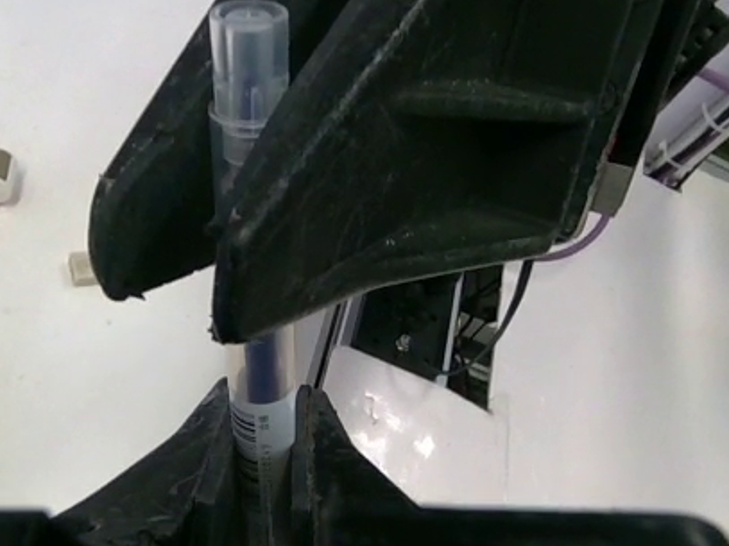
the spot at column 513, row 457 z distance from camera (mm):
514
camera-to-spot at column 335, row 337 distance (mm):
503
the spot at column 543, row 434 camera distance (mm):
536
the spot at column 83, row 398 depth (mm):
408
